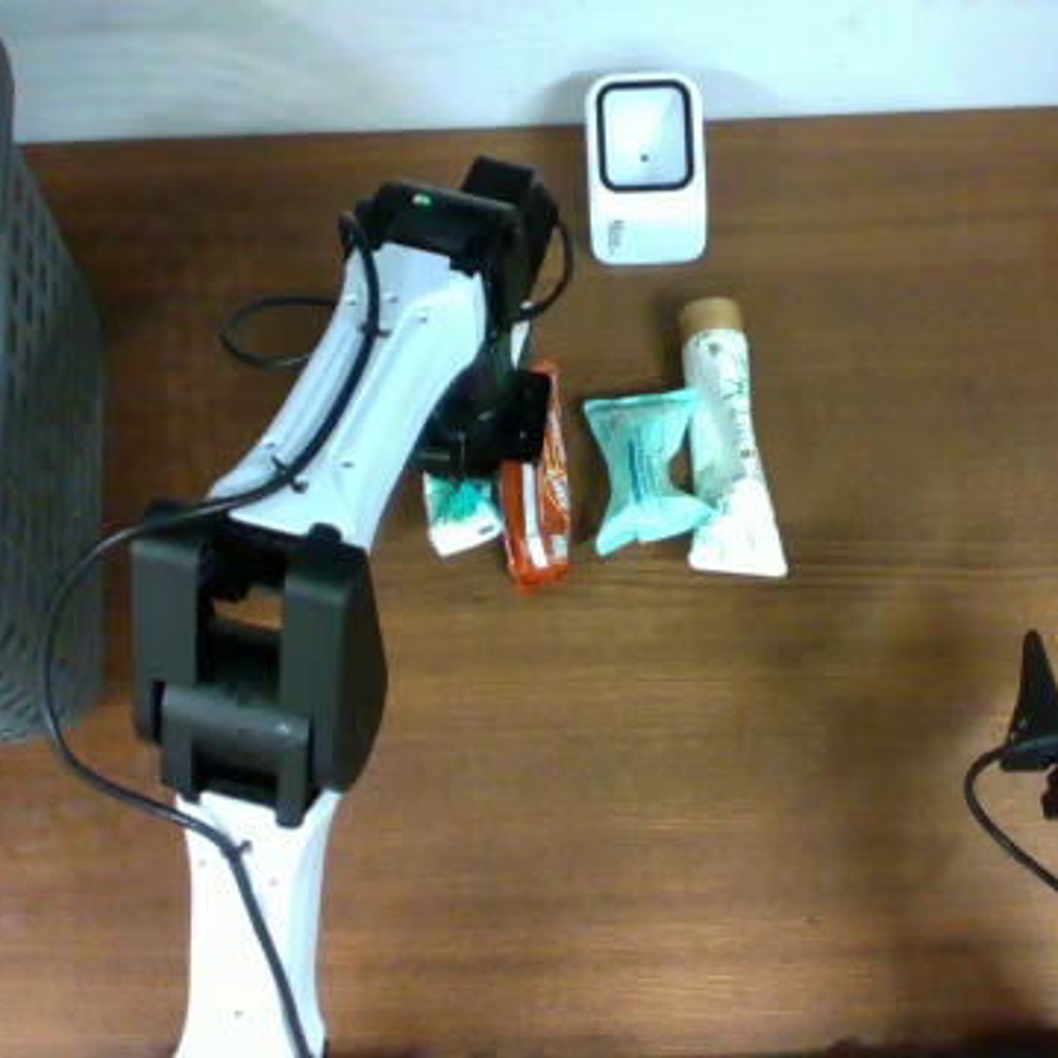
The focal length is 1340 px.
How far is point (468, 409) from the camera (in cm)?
77.3
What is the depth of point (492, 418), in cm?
79.4
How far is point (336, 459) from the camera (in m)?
0.559
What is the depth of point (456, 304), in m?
0.628
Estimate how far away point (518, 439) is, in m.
0.816
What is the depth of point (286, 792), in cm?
56.6
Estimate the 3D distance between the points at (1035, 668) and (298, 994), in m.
0.425
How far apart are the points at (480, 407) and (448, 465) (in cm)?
6.2
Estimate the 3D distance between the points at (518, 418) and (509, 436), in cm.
1.4
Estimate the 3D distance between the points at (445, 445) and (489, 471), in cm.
3.4
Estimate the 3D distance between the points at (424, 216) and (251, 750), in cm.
26.7
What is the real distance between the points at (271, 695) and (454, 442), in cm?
28.1
